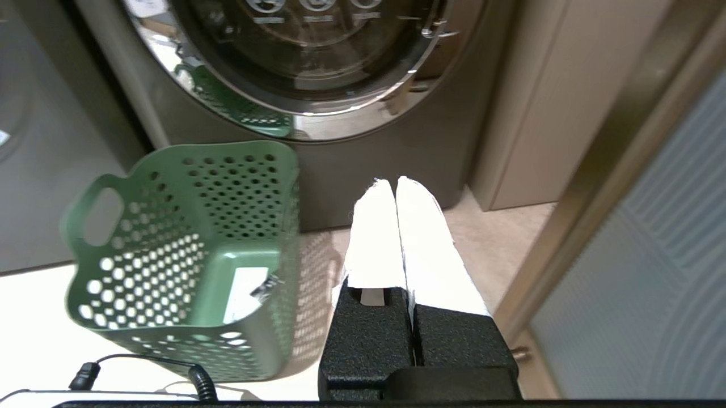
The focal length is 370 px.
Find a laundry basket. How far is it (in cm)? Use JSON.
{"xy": [202, 242], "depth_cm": 82.6}
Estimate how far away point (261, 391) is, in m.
0.685
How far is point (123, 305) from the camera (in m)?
0.574
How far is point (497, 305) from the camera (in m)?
0.798
